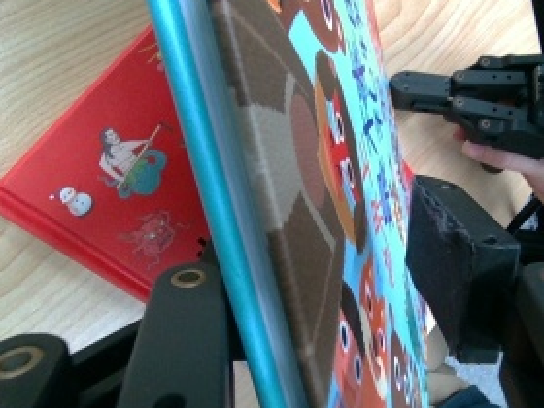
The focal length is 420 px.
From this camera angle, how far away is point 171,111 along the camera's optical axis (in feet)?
0.666

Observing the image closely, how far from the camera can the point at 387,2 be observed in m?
0.294

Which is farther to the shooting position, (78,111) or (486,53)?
(486,53)

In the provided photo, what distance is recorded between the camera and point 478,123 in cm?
26.5

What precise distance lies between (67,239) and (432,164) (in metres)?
0.270

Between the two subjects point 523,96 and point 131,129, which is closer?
point 131,129

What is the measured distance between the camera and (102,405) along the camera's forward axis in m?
0.065

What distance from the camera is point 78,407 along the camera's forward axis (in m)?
0.063

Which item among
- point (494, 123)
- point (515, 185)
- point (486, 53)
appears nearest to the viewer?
point (494, 123)

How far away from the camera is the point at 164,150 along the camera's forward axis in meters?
0.202

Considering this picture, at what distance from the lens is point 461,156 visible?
0.357m

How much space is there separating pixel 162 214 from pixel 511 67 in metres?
0.250

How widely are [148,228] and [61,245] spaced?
0.036m

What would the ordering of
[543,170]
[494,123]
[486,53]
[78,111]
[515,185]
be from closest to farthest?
[78,111] < [494,123] < [543,170] < [486,53] < [515,185]

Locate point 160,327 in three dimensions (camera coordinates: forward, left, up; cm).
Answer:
(6.4, 1.6, -1.8)

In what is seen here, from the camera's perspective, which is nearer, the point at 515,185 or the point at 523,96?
the point at 523,96

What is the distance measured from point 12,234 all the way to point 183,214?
0.070 meters

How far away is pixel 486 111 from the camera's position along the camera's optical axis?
262 millimetres

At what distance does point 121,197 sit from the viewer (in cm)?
19.3

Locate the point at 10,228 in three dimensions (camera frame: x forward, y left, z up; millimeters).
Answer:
(182, 107, -10)

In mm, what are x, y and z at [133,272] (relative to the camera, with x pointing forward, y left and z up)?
(199, 63, -32)

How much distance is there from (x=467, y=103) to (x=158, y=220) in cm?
20.5

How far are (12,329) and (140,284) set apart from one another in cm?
5.3
